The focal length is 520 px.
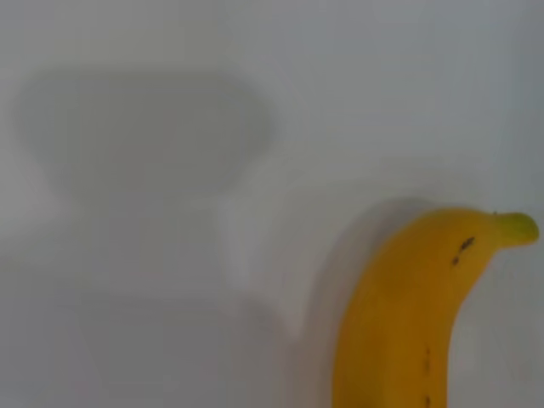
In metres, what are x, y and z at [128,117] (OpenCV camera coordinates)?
(-0.049, -0.032, 0.185)

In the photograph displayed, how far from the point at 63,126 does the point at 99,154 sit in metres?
0.015

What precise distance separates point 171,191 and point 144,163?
14 millimetres

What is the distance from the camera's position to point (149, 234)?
0.187 meters

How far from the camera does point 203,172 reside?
0.640 ft

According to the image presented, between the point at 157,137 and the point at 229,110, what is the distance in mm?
30

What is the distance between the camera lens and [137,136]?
18.6cm

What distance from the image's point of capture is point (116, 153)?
0.183 metres

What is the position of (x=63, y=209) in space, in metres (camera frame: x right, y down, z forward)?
(-0.070, 0.001, 0.179)

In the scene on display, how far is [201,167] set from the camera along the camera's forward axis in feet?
0.639

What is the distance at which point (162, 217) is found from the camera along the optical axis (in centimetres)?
18.9

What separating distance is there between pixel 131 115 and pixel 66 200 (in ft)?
0.122

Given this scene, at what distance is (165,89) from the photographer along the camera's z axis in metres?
0.189

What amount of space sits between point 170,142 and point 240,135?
2.8 centimetres

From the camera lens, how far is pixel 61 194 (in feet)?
0.586

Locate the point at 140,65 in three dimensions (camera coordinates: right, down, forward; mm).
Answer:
(-45, -50, 185)

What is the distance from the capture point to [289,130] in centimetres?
21.1
